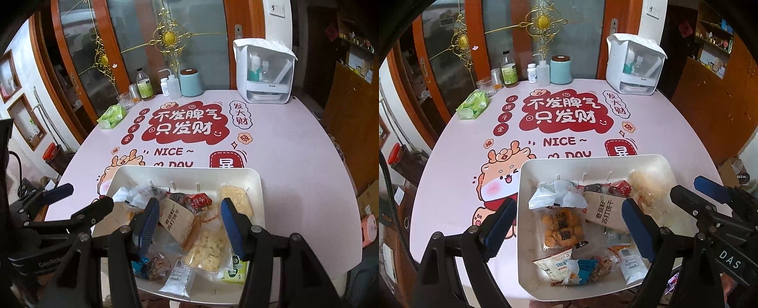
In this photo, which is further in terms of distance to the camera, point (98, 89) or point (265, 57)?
point (98, 89)

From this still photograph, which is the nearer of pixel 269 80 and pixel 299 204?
pixel 299 204

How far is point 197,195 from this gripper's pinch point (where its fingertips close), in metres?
0.15

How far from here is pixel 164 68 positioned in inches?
26.53

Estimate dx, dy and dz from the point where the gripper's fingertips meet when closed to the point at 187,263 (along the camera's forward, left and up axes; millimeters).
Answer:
(56, 5, -119)

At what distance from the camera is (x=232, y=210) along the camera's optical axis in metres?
0.10

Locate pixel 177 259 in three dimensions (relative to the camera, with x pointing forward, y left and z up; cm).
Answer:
(21.6, 2.2, -17.0)

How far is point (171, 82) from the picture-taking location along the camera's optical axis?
2.061ft

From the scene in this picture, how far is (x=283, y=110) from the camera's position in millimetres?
528

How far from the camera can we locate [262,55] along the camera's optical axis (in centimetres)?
41.8

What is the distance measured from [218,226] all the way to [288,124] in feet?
1.60

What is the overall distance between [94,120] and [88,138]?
0.56 metres

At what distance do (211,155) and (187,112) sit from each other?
0.866 feet

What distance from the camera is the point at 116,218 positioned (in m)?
0.29

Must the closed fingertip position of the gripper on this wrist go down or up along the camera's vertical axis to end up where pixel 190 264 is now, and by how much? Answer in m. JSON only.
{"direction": "down", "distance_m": 0.120}

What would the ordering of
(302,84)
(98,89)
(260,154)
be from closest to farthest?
(260,154) → (98,89) → (302,84)

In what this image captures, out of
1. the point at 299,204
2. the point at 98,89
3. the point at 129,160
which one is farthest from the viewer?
the point at 98,89

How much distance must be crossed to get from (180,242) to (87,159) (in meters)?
0.53

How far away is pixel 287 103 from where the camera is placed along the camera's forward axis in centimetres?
56.3

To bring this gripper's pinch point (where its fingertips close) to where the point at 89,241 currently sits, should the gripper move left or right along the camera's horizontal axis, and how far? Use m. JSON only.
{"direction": "left", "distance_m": 0.060}

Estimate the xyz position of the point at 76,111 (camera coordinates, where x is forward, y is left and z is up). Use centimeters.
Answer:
(104.1, 112.6, 51.0)

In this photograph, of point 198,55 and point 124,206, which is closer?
point 124,206

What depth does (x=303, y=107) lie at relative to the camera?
0.53 metres

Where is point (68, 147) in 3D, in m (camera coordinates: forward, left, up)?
(1.234, 1.411, 0.182)

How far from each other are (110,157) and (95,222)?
0.43 metres

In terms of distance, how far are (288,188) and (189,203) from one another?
257mm

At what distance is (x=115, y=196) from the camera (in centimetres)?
26.8
